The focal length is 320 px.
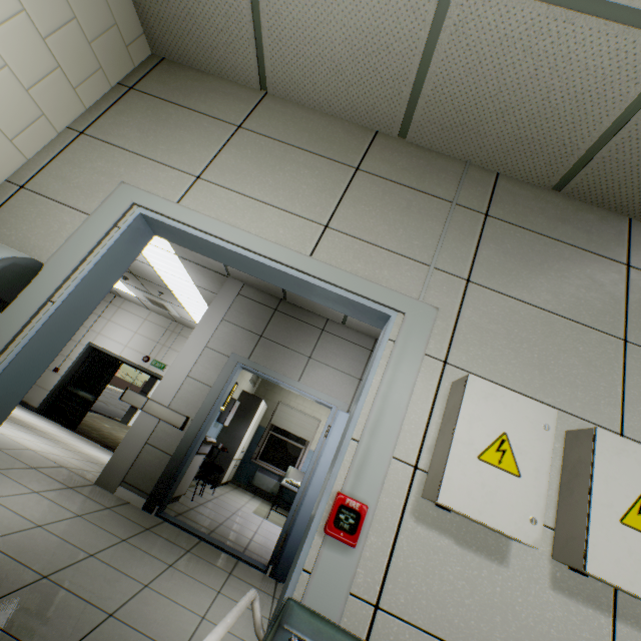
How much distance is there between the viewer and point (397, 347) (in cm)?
151

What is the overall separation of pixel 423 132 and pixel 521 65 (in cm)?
56

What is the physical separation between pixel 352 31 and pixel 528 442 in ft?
7.06

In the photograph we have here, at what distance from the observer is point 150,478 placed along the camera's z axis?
4059mm

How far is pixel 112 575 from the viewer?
7.85ft

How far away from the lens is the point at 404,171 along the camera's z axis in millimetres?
1982

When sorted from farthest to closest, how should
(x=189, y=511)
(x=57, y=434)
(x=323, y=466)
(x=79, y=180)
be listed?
(x=57, y=434), (x=189, y=511), (x=323, y=466), (x=79, y=180)

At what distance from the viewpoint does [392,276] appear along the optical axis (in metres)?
1.68

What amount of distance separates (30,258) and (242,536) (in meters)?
4.67

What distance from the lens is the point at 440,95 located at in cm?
179

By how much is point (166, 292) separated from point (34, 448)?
4106 mm

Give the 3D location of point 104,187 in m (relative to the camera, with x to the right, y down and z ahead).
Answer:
(-1.22, -0.75, 1.81)

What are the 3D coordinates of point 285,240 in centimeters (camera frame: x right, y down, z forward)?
(-19, -43, 173)

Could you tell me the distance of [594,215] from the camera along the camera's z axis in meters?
1.93

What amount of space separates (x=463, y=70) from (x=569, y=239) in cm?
109

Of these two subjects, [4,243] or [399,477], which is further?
[4,243]

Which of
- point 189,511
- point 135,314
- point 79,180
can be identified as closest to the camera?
point 79,180

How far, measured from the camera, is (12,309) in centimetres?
147

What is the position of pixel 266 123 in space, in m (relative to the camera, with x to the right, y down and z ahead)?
(-0.35, -1.28, 2.08)

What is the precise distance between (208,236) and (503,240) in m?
1.64

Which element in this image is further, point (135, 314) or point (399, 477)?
point (135, 314)

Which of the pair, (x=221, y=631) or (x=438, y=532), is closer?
(x=221, y=631)

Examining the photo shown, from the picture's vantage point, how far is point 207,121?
6.76ft
